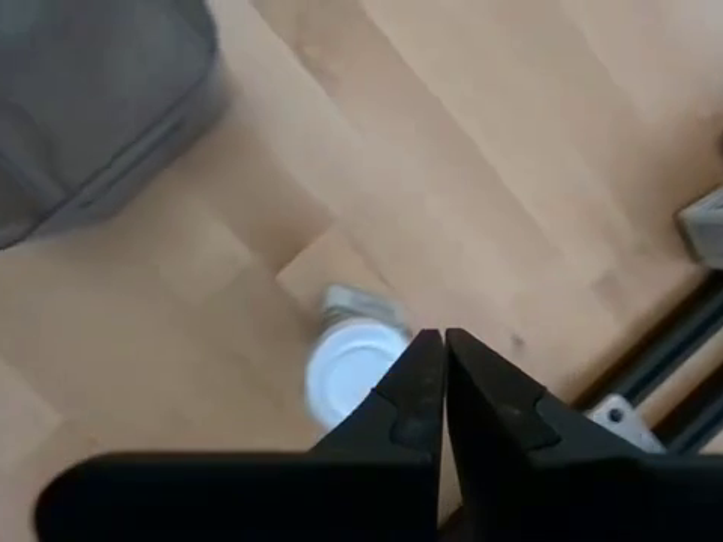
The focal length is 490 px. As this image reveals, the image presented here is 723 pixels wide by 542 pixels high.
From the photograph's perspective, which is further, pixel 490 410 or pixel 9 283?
pixel 9 283

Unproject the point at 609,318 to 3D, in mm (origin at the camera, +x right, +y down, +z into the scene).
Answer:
(160, 31, 304)

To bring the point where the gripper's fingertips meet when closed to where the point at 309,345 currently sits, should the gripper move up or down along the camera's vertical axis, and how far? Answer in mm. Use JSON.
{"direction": "down", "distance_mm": 26}

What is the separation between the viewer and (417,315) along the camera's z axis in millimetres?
297

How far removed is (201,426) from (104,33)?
0.689 ft

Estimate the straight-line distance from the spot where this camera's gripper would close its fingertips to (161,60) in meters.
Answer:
0.169

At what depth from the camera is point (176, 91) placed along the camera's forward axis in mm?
204

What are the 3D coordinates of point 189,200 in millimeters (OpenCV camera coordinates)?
(-96, -39, 282)

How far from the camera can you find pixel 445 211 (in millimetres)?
291

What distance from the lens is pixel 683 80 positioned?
29.0 cm

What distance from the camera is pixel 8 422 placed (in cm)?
29.1

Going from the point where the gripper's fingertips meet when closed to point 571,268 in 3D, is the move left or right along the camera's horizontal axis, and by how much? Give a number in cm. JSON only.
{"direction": "right", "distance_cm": 11.4}

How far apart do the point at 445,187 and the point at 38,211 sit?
20.0 centimetres

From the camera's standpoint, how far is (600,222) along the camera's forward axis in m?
0.297

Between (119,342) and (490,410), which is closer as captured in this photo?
(490,410)

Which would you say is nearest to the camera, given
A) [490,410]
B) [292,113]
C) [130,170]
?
[490,410]

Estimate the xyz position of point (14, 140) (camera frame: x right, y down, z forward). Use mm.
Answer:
(-150, -57, 222)

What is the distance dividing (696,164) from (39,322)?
1.332 feet

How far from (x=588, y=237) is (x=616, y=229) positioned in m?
0.020

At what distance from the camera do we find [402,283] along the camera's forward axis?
0.294 m

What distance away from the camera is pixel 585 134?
0.953 ft

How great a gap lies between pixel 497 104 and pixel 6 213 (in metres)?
0.249

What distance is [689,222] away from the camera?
0.288 metres

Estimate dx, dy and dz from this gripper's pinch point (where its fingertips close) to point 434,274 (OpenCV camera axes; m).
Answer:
(0.026, -0.016, 0.187)

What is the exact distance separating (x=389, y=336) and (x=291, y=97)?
0.161m

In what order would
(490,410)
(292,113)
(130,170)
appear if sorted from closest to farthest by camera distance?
(490,410)
(130,170)
(292,113)
